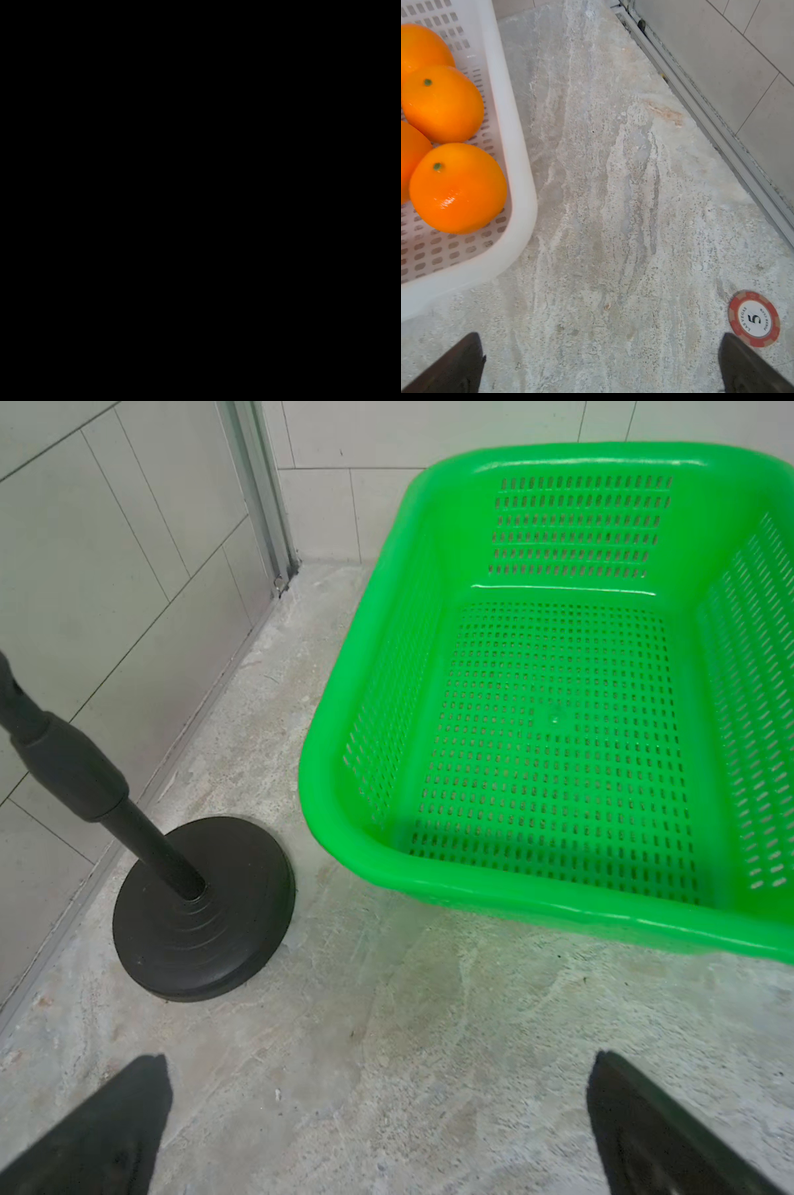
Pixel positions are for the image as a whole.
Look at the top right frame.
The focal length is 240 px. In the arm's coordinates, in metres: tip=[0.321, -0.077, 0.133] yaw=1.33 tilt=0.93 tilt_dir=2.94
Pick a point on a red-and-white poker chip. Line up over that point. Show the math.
Red-and-white poker chip: pixel (753, 319)
Where the gripper would land: (605, 340)
Error right in the picture ~ 0.125 m
Error up in the picture ~ 0.015 m
Picture right, in the arm's axes = (cos(yaw), sin(yaw)) = (cos(1.33), sin(1.33)) = (0.238, 0.971)
Picture up, in the arm's axes = (-sin(yaw), cos(yaw)) = (-0.971, 0.238)
Move = error right * picture right + error up * picture up = 0.125 * (0.238, 0.971) + 0.015 * (-0.971, 0.238) = (0.015, 0.125) m
Goal = tip + move = (0.321, -0.077) + (0.015, 0.125) = (0.336, 0.048) m
Distance to move = sqrt(0.015**2 + 0.125**2) = 0.126 m
Lined up to begin with (within 0.02 m)? 0.126 >= 0.02, so no
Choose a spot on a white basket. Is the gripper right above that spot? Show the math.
White basket: pixel (520, 165)
Where the gripper would land: (605, 340)
Error right in the picture ~ -0.047 m
Error up in the picture ~ 0.087 m
Picture right, in the arm's axes = (cos(yaw), sin(yaw)) = (cos(1.33), sin(1.33)) = (0.238, 0.971)
Picture up, in the arm's axes = (-sin(yaw), cos(yaw)) = (-0.971, 0.238)
Move = error right * picture right + error up * picture up = -0.047 * (0.238, 0.971) + 0.087 * (-0.971, 0.238) = (-0.096, -0.025) m
Goal = tip + move = (0.321, -0.077) + (-0.096, -0.025) = (0.225, -0.102) m
Distance to move = sqrt((-0.096)**2 + (-0.025)**2) = 0.099 m
Lined up (within 0.02 m)? 0.099 >= 0.02, so no
